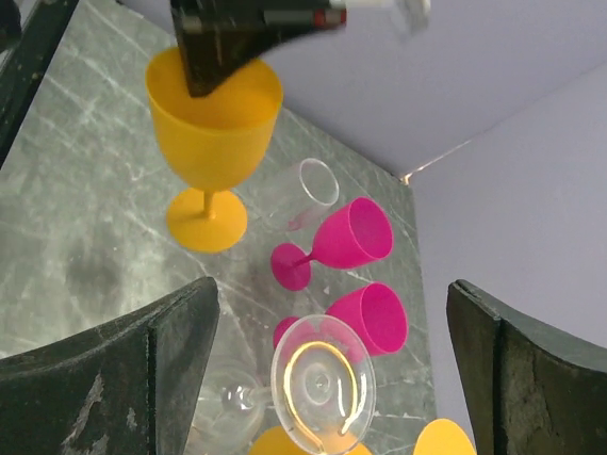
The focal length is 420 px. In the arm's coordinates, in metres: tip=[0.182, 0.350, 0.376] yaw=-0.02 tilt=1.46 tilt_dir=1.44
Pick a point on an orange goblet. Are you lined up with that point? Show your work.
Orange goblet: pixel (214, 137)
Where the gripper would land if it went straight down: (61, 400)
Error right in the image ~ -0.018 m (measured in the arm's xy plane; from this camera angle, the point appears right of the landing spot)
Error up in the image ~ 0.123 m
Image right, in the arm's axes = (cos(yaw), sin(yaw)) = (cos(-0.02), sin(-0.02)) = (1.000, -0.020)
Image up, in the arm's axes = (-sin(yaw), cos(yaw)) = (0.020, 1.000)
Move = error right * image right + error up * image up = -0.018 * (1.000, -0.020) + 0.123 * (0.020, 1.000) = (-0.016, 0.123) m
Goal = tip + move = (0.182, 0.350) + (-0.016, 0.123) = (0.166, 0.473) m
Distance to move = sqrt((-0.016)**2 + 0.123**2) = 0.124 m
Lined up (within 0.02 m)? 0.124 >= 0.02, so no
